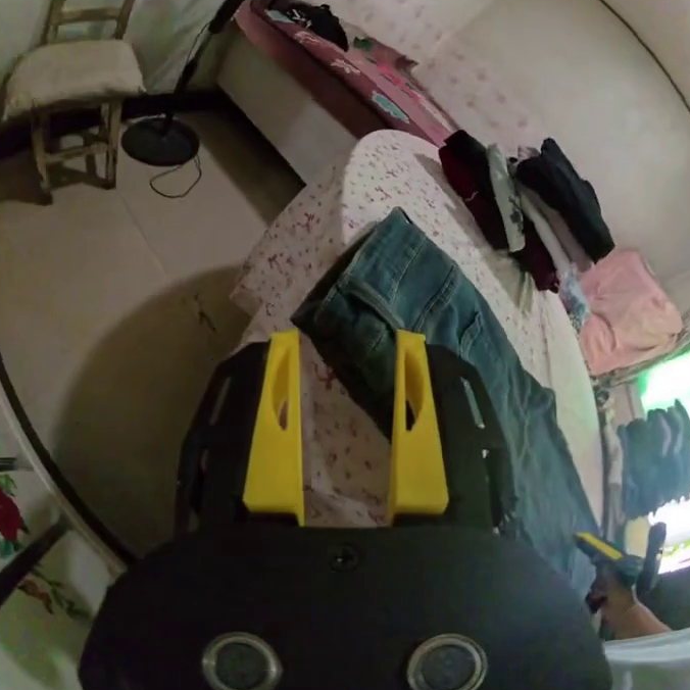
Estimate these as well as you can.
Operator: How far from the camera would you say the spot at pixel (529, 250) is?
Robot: 22.1 in.
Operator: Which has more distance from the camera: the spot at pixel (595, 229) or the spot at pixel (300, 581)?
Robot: The spot at pixel (595, 229) is more distant.
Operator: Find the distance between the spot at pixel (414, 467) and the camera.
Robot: Looks like 2.8 in.
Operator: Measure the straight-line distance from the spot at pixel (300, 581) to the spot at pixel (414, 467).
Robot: 1.6 in or so.
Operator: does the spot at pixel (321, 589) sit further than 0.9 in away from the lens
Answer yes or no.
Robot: yes
